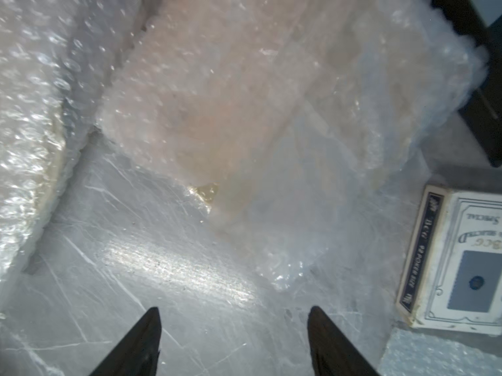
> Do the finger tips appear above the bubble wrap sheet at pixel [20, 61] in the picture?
No.
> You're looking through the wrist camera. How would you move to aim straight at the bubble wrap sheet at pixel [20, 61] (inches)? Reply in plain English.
The lateral and vertical move bringing the gripper in line with the bubble wrap sheet at pixel [20, 61] is 4.3 inches to the left and 3.7 inches up.
